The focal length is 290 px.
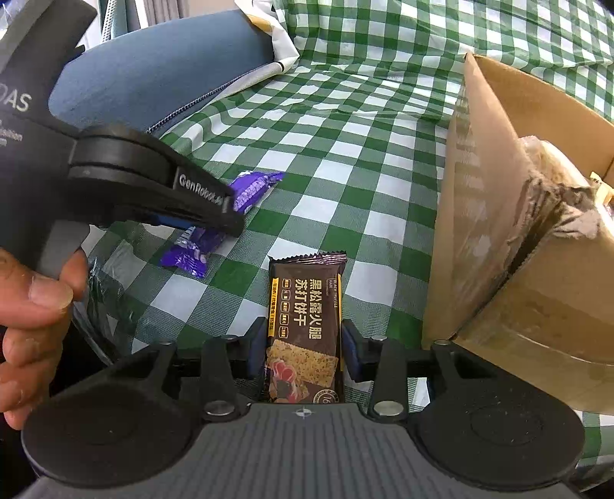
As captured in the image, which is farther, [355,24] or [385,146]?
[355,24]

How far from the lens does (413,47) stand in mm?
428

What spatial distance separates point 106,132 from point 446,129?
42.0cm

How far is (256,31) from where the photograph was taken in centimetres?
41.1

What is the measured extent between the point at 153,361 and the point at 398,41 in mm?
629

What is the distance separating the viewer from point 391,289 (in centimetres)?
19.2

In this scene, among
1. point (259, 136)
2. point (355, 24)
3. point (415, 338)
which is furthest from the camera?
point (355, 24)

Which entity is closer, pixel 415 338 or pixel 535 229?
pixel 535 229

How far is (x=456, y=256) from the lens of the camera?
13.8cm

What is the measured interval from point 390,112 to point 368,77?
0.575 feet

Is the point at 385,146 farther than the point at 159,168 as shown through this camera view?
Yes

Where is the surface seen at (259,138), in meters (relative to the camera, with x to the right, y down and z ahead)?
(-0.055, -0.146, 0.329)

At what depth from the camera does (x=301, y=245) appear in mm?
217

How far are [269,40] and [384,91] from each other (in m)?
0.26

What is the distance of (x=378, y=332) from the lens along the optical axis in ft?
0.56

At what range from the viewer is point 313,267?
152mm

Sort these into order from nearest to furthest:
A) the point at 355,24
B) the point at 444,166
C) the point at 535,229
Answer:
the point at 535,229
the point at 444,166
the point at 355,24

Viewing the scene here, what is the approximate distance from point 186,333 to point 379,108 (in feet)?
1.30

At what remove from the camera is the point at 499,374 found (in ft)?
0.20

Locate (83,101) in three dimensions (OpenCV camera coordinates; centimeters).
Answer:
(-22.3, -15.6, 19.2)

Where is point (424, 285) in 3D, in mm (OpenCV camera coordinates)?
(87, 20, 194)

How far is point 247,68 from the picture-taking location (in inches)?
16.99

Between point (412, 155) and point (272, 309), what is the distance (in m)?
0.27
